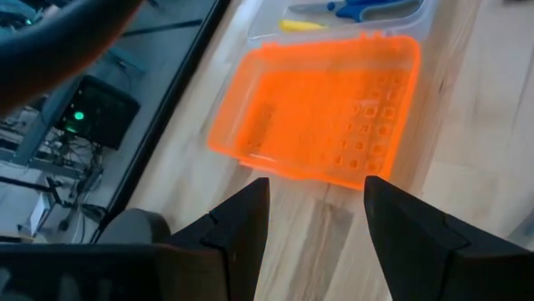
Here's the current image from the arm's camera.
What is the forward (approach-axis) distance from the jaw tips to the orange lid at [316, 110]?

Approximately 0.201 m

